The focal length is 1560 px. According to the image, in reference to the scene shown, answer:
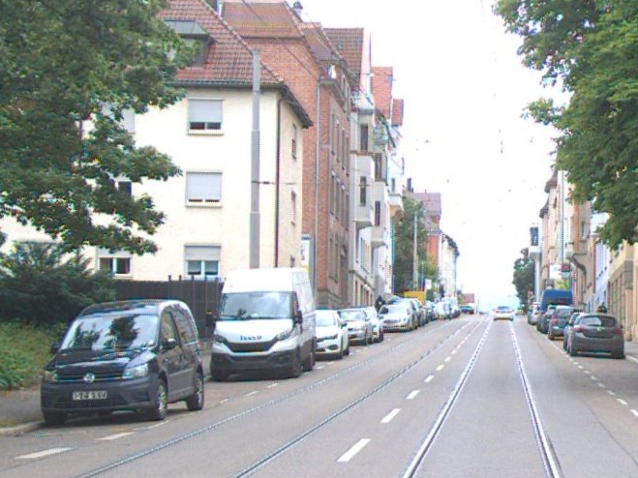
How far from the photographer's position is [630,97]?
31046 mm

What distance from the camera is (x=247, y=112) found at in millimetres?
64557

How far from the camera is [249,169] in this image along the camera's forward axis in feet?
211

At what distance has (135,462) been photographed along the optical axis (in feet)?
56.0

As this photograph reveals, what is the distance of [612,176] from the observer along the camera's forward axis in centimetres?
3594

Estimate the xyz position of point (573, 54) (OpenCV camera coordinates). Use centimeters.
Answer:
(552, -384, 3388)

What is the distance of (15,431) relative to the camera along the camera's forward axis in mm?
22862

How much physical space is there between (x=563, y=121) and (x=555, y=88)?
94 centimetres

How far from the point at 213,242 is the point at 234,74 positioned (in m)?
6.52

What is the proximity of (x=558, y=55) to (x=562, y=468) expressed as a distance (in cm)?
1911

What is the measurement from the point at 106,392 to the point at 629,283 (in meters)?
50.9

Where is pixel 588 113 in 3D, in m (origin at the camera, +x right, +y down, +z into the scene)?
(5.75, -2.59, 33.31)

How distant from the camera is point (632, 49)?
32231 mm

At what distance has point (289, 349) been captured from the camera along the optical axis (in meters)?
37.4

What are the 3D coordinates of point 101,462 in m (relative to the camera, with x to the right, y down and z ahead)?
(-2.28, 2.26, 16.99)

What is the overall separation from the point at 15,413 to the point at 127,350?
223 centimetres

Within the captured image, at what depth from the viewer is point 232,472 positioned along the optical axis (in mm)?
15735
